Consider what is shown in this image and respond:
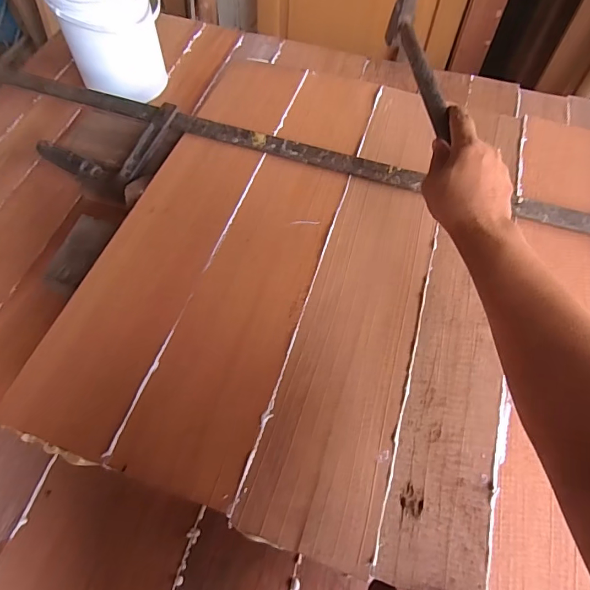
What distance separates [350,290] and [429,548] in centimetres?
27.7

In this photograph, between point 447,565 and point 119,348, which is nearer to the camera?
point 447,565

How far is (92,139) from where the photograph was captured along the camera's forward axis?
701 millimetres

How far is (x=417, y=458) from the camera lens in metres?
0.423

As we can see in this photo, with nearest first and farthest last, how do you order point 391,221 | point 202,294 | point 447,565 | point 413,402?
point 447,565 → point 413,402 → point 202,294 → point 391,221

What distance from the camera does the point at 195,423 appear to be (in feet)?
1.397

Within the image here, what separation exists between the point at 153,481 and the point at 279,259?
0.289 metres

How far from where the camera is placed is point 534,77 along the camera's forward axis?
1.643m

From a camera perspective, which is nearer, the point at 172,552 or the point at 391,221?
the point at 172,552

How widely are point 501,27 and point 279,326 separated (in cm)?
177.5

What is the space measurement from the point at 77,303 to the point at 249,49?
0.773m

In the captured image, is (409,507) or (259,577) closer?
(409,507)

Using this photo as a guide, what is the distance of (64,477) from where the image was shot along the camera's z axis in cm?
51.7

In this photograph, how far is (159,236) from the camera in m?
0.542

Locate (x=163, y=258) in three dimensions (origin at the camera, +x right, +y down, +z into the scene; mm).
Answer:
(-169, -47, 524)

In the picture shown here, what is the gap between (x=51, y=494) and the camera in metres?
0.507

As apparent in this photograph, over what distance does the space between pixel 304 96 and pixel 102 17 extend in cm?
38.6

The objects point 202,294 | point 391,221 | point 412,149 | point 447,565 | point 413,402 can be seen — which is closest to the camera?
point 447,565

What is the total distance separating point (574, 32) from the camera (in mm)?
1427

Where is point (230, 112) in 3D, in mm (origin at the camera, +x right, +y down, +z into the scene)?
(-106, -298, 672)

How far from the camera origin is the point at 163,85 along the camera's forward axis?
2.869 feet

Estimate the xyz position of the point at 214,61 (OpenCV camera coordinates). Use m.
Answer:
(-0.186, -0.537, 0.946)

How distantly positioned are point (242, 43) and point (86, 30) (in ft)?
1.233
